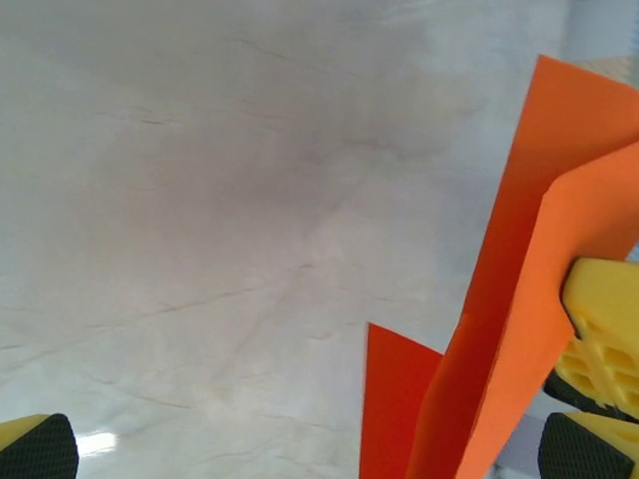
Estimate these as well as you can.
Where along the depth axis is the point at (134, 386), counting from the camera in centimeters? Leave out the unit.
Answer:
19.8
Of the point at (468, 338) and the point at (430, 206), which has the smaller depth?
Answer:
point at (468, 338)
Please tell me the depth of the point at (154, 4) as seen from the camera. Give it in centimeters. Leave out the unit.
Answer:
18.7
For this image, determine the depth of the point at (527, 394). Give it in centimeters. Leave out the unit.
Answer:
14.0
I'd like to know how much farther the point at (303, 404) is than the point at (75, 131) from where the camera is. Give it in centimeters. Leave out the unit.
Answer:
12.6
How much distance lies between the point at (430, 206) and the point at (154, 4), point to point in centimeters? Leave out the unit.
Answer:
27.6
